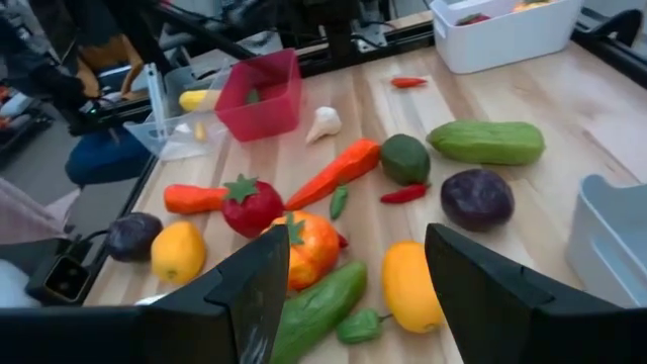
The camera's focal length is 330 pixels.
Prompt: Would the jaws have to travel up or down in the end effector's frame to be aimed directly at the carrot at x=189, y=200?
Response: down

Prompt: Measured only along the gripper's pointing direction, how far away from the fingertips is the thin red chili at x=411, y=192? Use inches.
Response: 9.9

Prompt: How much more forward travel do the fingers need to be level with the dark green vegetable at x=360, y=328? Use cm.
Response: 11.8

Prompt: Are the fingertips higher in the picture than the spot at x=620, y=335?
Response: yes

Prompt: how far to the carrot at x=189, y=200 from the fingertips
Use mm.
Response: 380

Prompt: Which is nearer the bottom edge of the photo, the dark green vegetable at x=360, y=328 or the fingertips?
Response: the dark green vegetable at x=360, y=328

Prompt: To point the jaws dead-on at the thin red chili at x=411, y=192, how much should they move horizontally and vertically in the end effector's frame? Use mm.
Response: 83 right, 86 down

